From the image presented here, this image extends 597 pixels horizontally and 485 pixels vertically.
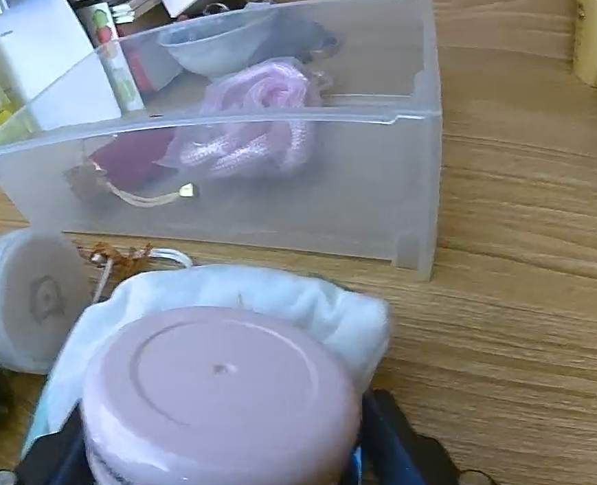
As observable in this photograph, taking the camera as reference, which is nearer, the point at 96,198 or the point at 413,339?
the point at 413,339

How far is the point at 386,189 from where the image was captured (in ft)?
0.489

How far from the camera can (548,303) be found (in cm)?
15.4

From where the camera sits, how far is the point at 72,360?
0.120m

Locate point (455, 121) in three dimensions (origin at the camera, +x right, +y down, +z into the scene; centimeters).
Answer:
(10.2, -7.9, 25.5)

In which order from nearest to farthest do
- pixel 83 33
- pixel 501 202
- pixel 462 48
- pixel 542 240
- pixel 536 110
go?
pixel 542 240 < pixel 501 202 < pixel 536 110 < pixel 83 33 < pixel 462 48

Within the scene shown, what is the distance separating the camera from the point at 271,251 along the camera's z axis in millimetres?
200

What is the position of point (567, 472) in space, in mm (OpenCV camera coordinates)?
(95, 72, 107)

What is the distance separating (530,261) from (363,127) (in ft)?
0.335

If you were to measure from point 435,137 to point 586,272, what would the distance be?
4.16 inches

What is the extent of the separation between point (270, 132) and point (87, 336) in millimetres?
93

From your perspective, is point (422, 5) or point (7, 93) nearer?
point (422, 5)

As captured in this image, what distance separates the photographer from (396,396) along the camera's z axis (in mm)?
140

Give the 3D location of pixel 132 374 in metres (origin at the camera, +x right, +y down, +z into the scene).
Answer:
(-0.035, 0.028, 0.082)

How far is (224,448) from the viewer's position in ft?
0.230

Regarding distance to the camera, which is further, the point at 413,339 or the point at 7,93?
the point at 7,93

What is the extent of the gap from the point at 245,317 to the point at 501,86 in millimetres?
281

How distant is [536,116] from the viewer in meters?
0.250

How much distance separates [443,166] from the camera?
224mm

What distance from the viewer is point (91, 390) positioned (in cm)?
7.8

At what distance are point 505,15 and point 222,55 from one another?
0.246 metres

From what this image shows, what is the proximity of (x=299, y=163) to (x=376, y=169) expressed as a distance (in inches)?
1.09

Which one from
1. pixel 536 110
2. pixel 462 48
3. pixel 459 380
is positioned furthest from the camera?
pixel 462 48
